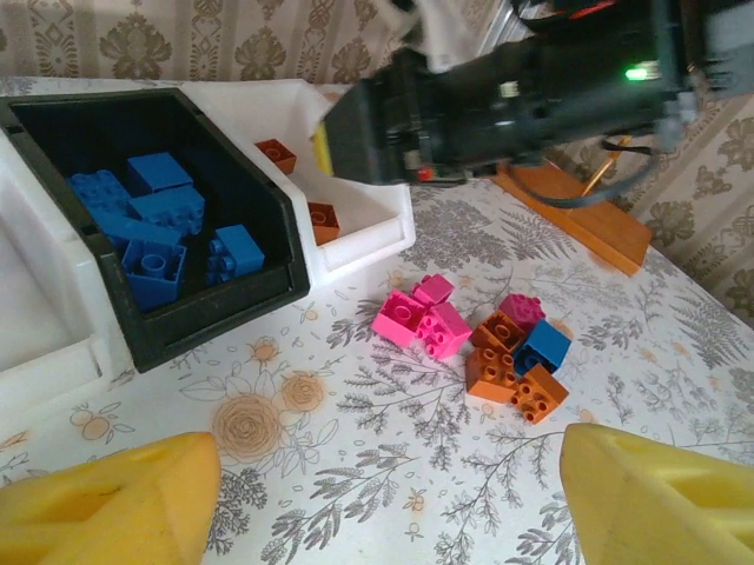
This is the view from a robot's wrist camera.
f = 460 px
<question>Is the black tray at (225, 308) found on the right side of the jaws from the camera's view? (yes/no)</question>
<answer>no</answer>
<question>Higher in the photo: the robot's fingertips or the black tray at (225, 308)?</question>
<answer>the black tray at (225, 308)</answer>
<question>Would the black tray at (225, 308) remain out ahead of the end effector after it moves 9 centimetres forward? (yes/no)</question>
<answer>yes</answer>
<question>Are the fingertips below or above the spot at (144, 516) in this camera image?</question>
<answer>above</answer>
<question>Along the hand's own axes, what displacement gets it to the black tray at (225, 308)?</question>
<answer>9.6 centimetres left / 6.2 centimetres down / 17.2 centimetres forward</answer>
